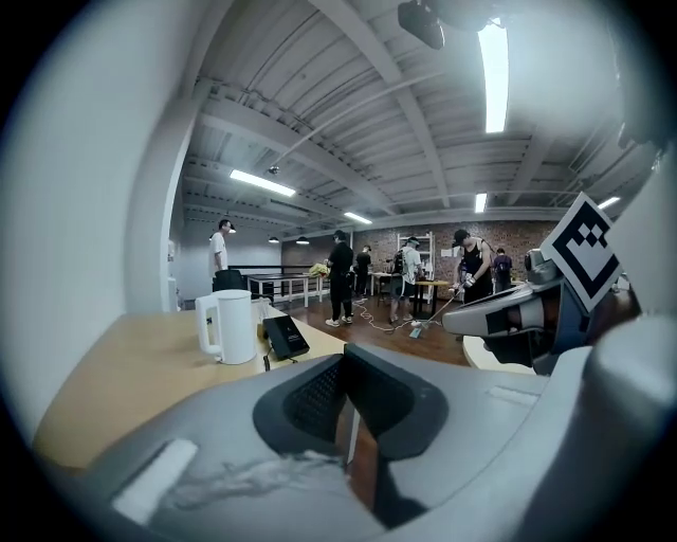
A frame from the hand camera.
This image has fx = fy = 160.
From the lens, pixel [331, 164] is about 246 centimeters away.
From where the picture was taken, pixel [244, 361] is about 42 centimeters away.
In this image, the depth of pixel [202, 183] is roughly 291 centimeters.
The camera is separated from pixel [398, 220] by 518 centimeters.
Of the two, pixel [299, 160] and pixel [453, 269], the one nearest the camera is pixel [299, 160].
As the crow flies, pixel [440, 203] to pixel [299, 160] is 409 centimeters.
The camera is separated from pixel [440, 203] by 410 centimeters.
